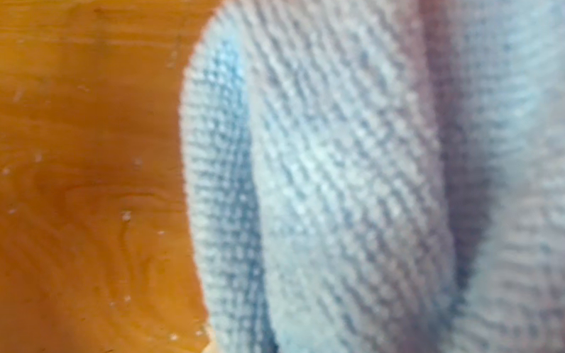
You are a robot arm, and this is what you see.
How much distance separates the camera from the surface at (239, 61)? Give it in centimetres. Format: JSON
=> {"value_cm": 8.3}
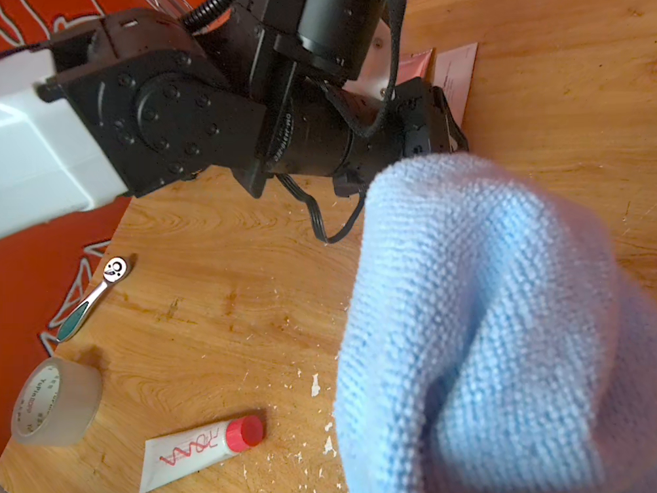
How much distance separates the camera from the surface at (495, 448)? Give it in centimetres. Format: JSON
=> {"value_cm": 7.3}
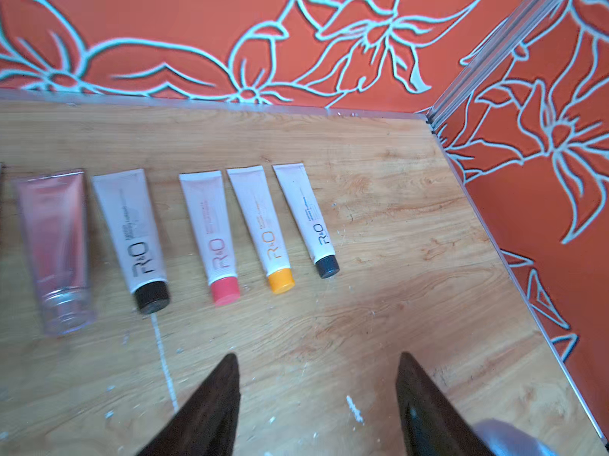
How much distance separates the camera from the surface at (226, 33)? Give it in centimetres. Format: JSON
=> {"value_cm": 33.2}
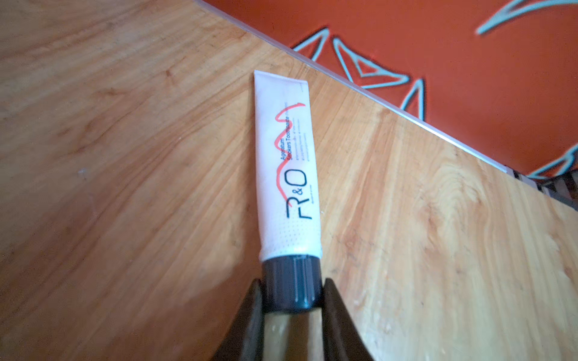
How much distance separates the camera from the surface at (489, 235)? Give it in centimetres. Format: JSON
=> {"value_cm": 15.8}
